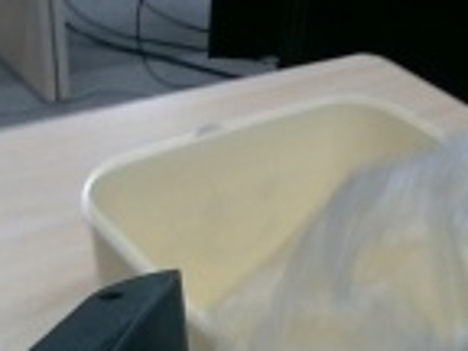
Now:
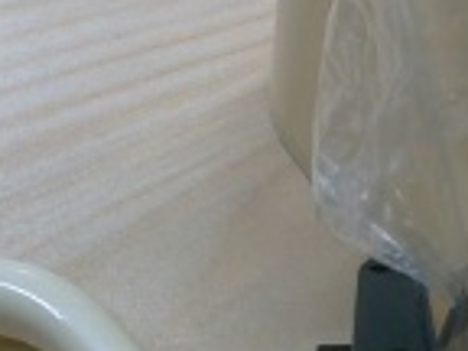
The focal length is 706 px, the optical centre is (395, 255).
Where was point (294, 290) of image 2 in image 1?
out of view
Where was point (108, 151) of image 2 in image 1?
out of view
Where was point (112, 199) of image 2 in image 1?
out of view
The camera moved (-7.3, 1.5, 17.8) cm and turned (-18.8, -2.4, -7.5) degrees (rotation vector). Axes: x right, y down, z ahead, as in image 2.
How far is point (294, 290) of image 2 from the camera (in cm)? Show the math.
Match in image 1: out of view, so can't triangulate
Estimated depth: about 13.3 cm
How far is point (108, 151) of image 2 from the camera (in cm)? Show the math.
Match in image 1: out of view, so can't triangulate
Estimated depth: about 13.8 cm
